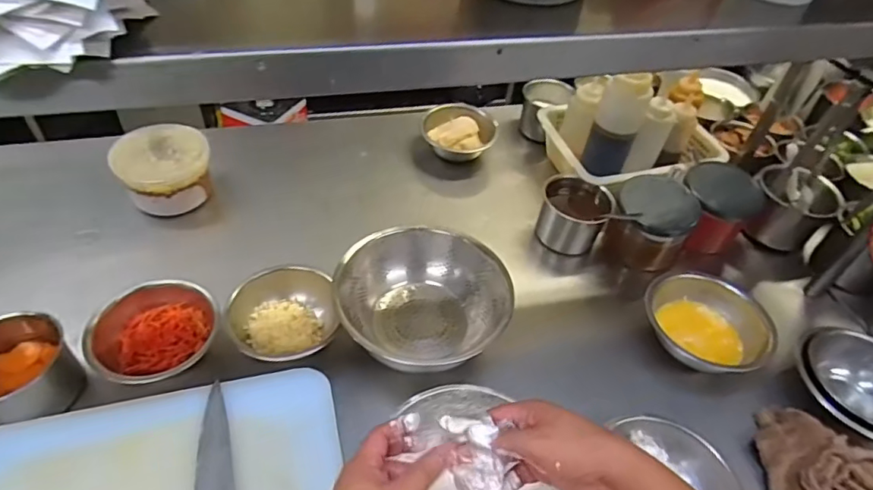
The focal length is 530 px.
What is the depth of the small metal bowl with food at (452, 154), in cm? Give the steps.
Edges: (421, 131), (497, 131)
Actual size ≈ 15.7 cm
Size in pixels = 497 - 421 = 76 px
Depth = focal length · actual size / size in pixels = 530 · 15.7 / 76 = 109.5 cm
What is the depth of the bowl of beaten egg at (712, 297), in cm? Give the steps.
Edges: (645, 290), (770, 359)
Actual size ≈ 20.9 cm
Size in pixels = √((770 - 645)² + (359 - 290)²) = 143 px
Depth = focal length · actual size / size in pixels = 530 · 20.9 / 143 = 77.5 cm
